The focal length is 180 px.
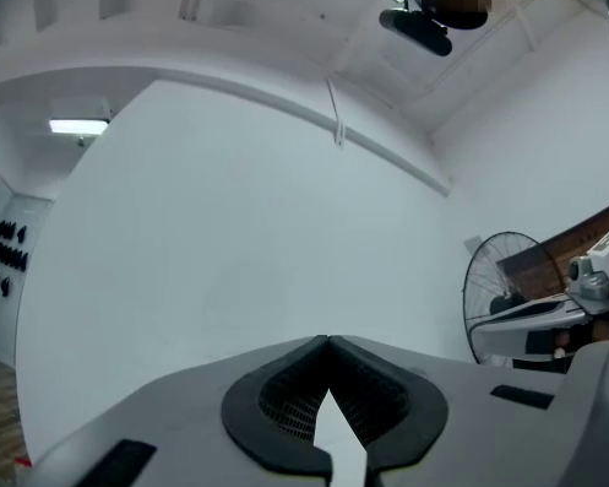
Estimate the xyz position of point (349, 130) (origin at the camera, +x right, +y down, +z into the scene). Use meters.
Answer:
(0.269, -0.707, 1.028)

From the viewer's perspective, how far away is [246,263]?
1.703 ft

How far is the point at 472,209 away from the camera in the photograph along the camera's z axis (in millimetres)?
1356

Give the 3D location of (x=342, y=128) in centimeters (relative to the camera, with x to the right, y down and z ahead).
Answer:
(21.7, -70.0, 99.9)

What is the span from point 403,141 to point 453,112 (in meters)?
1.181

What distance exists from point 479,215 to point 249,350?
2038 mm

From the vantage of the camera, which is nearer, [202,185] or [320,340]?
[320,340]

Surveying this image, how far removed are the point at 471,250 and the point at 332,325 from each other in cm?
150.3

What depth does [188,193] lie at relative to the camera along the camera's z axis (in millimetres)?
531

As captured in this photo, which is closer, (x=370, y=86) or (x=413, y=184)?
(x=413, y=184)

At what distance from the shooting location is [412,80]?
1.396 meters

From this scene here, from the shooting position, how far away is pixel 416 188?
1197 millimetres

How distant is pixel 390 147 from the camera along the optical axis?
1.158 m

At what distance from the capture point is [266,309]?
1.590ft

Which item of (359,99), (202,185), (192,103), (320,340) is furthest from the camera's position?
(359,99)

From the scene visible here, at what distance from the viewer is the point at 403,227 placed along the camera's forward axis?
2.974 ft

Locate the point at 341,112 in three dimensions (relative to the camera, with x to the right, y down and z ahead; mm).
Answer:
(229, -887, 1080)

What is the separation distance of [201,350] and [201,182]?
49.6 centimetres

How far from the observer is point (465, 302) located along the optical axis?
0.609 meters

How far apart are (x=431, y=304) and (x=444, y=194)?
1.266 meters

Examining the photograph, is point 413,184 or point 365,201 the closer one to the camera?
point 365,201

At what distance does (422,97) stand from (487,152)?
3.105ft

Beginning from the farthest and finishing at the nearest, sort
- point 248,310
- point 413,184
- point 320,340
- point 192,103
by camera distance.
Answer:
point 413,184 → point 192,103 → point 248,310 → point 320,340
